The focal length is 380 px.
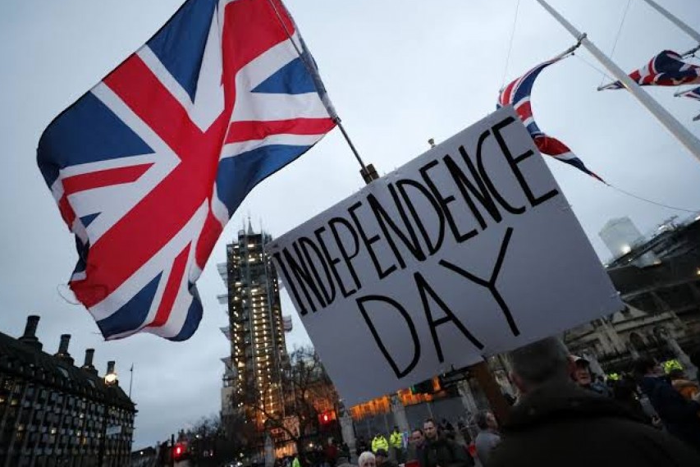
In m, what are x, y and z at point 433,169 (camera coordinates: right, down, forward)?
(0.57, -0.44, 2.56)

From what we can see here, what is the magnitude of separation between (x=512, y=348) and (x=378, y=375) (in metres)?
0.88

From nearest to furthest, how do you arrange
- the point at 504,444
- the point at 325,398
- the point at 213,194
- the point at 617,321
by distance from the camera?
the point at 504,444 → the point at 213,194 → the point at 617,321 → the point at 325,398

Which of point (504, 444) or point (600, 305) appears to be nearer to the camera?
point (504, 444)

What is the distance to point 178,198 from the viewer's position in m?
3.83

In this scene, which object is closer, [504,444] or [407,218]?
[504,444]

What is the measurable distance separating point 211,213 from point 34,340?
98103 mm

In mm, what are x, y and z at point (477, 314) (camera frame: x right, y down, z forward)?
(775, 495, 2286)

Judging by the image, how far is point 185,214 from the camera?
3.82 metres

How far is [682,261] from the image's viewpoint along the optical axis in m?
46.6

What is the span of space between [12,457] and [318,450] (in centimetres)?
6129

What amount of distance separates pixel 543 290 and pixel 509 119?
1.09m

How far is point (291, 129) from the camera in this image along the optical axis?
3.98 metres

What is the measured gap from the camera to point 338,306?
2.73 metres

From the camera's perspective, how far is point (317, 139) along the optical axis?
12.7 feet

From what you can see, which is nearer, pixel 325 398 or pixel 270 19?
pixel 270 19

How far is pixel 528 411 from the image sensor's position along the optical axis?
1.43m

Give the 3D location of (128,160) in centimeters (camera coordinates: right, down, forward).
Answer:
(-229, -75, 388)

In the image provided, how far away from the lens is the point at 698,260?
4488cm

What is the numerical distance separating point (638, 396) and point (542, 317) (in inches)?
651

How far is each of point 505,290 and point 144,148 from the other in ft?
12.2

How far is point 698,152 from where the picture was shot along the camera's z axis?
289 inches

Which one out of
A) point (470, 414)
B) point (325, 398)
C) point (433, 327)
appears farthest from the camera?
point (325, 398)
